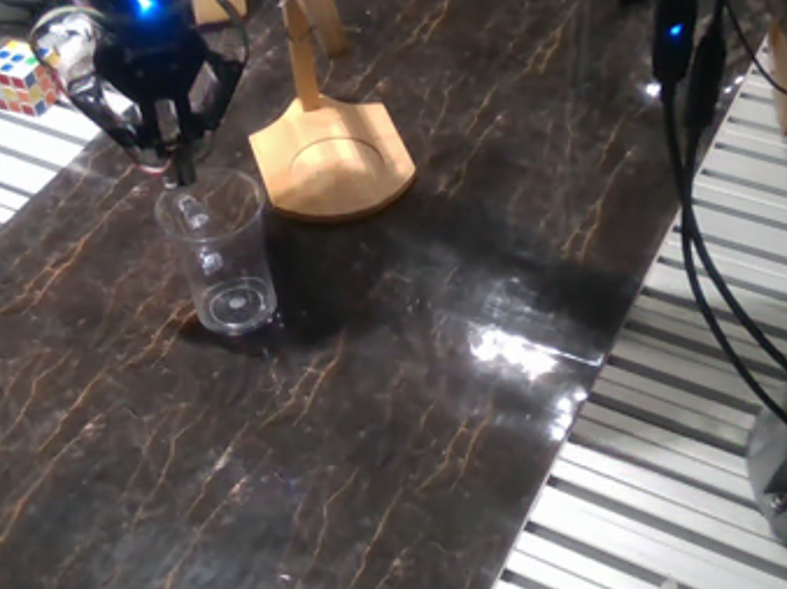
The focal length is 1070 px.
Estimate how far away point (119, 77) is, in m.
0.787
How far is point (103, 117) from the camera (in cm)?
79.7
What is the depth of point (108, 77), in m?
0.785
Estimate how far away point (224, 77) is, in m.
0.812
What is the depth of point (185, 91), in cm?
80.3
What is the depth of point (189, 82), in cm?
80.6
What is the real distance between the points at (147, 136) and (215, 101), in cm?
5.8
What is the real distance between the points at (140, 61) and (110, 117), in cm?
4.9
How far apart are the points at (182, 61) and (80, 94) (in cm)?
7.8
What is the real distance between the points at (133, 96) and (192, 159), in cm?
6.9
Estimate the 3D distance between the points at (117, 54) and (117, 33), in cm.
2.9
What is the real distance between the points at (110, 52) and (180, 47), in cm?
5.0
